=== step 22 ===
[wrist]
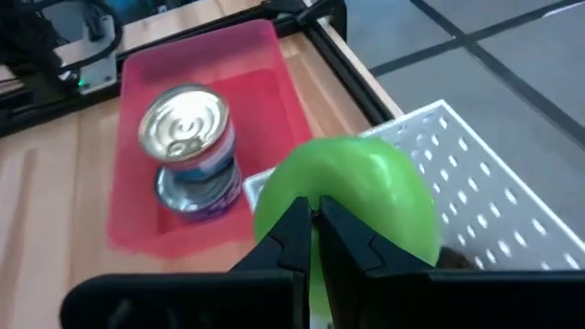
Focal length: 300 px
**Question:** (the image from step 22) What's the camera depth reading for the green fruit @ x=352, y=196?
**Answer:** ~107 mm

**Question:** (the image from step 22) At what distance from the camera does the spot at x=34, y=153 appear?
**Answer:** ~388 mm

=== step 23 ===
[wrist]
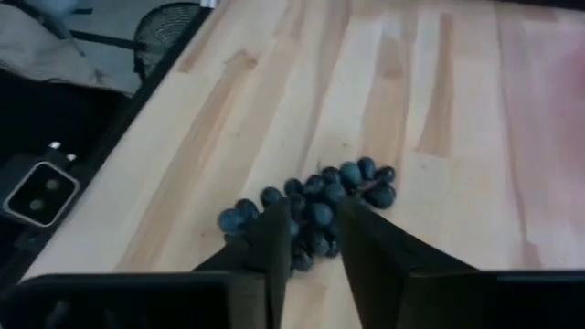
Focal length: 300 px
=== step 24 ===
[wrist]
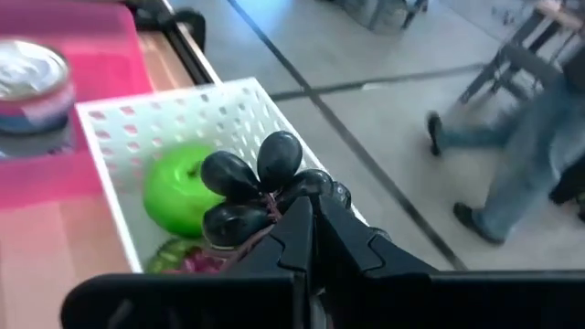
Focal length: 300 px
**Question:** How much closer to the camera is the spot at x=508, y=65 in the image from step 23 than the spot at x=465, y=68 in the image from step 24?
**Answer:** 2742 mm

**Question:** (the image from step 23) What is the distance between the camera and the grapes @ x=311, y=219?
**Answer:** ~213 mm

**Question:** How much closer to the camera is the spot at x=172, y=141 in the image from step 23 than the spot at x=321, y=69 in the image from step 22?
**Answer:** 105 mm

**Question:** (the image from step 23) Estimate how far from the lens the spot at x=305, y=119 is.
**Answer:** ~306 mm

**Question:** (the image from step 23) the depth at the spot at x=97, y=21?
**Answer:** ~1799 mm

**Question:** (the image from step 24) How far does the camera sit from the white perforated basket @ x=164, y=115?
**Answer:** ~242 mm

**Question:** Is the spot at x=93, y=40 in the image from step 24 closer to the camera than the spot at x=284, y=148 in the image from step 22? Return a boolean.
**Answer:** false

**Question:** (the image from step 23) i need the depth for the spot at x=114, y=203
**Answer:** ~262 mm

